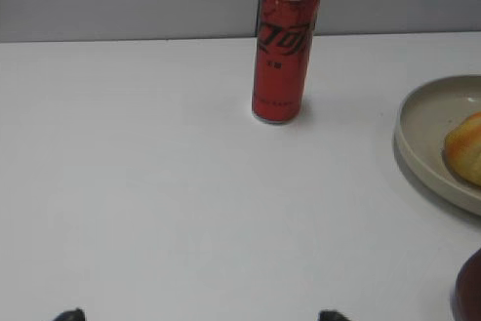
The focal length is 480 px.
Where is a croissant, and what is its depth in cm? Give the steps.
Pixel: (478, 148)
Edges: (471, 115), (471, 183)
Span in pixels = 183 - 115 = 68 px
Real span ≈ 6.9 cm
Distance = focal length * real span / span in pixels = 480 * 6.9 / 68 = 48.7 cm
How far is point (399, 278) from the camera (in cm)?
40.9
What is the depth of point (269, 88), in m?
0.517
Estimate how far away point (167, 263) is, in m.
0.428
